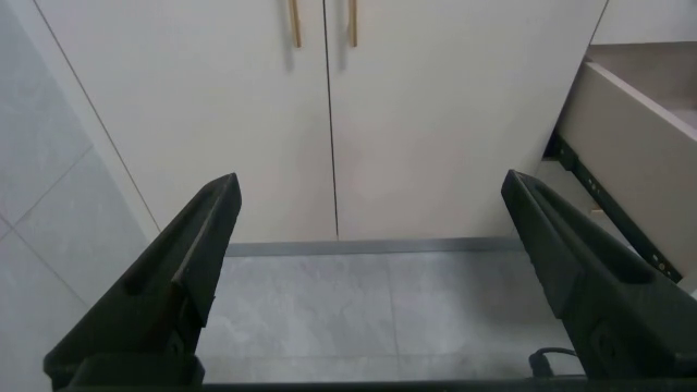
Prompt: For the surface at (x=393, y=62) and the surface at (x=420, y=198), whose distance to the camera is larger?
Response: The surface at (x=420, y=198) is the more distant one.

Prompt: I want to know how far the surface at (x=496, y=126) is from the camera. [millimeters]
Response: About 650 mm from the camera.

Prompt: What's the length of the vector from the surface at (x=496, y=126) to the surface at (x=71, y=188) in millimeters?
Response: Just about 752 mm.

Prompt: Distance from the surface at (x=420, y=198) to the surface at (x=393, y=62) in millimeters?
Response: ~308 mm

Prompt: What distance separates the surface at (x=454, y=203) from the camera in millimeters?
Response: 780 mm, roughly.

